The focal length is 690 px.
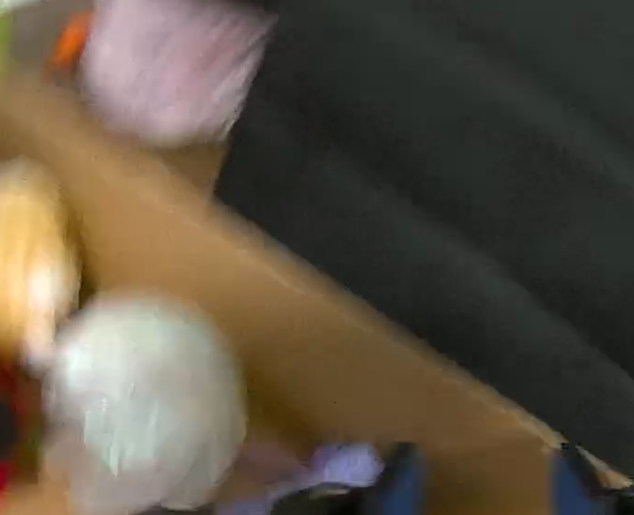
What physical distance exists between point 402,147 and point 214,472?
120 millimetres

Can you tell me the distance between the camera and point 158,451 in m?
0.157

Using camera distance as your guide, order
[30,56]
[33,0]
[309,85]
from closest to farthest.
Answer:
[309,85]
[30,56]
[33,0]

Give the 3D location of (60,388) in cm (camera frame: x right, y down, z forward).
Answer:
(-6.7, 3.2, 16.7)

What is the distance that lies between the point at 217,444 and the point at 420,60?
0.128 m

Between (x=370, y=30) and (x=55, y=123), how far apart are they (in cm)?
10.5

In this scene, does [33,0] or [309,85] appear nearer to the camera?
[309,85]

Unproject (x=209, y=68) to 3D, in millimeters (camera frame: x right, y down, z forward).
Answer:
(-51, -84, 300)

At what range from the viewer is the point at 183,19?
0.918ft

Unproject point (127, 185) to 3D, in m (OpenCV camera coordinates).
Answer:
(-0.058, -0.022, 0.204)

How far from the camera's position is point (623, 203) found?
0.188m

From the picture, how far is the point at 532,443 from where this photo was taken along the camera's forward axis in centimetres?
17.7

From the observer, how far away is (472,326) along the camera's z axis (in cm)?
23.9

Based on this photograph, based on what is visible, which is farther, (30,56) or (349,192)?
(30,56)

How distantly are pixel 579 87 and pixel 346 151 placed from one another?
8.8 cm

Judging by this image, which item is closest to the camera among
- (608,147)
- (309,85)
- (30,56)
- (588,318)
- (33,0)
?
(608,147)

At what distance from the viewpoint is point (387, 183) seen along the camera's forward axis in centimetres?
23.8

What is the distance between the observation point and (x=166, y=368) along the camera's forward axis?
171 mm

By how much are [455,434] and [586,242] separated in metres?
0.072

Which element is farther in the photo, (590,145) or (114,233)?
(114,233)

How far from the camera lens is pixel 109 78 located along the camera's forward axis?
1.004 feet

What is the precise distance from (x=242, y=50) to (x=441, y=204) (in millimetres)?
128

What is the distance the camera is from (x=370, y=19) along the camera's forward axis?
212 millimetres
